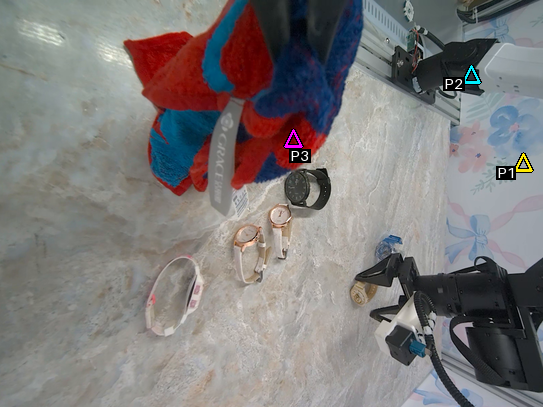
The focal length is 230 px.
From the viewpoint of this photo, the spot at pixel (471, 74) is 15.0in away.
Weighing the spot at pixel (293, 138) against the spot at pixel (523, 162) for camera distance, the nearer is the spot at pixel (293, 138).
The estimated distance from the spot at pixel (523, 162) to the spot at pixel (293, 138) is 32.6in.
